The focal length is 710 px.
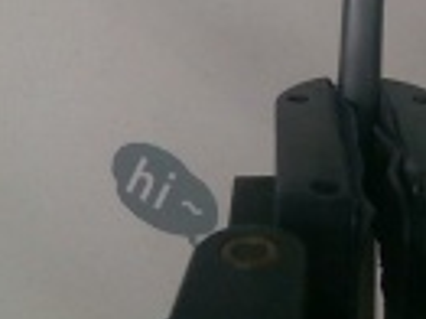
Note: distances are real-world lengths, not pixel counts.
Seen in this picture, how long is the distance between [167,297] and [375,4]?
0.12 m

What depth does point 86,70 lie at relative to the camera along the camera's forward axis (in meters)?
0.20

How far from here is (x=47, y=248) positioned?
199 millimetres

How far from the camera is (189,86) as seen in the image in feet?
0.61

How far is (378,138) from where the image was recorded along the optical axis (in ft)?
0.31

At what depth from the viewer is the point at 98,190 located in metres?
0.20

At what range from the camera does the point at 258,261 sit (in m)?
0.07

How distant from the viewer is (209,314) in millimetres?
65

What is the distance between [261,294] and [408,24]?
0.390 feet

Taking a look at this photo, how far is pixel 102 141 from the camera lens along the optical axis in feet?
0.64

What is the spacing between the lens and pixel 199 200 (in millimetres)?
186

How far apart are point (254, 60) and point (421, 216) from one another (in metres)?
0.11

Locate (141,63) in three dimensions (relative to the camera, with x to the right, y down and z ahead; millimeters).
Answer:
(-18, -26, 190)

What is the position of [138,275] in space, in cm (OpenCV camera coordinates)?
(-1.9, 3.0, 19.2)

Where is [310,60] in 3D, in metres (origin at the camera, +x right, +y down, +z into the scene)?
(0.025, -0.025, 0.176)

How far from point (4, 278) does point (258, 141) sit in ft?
0.26
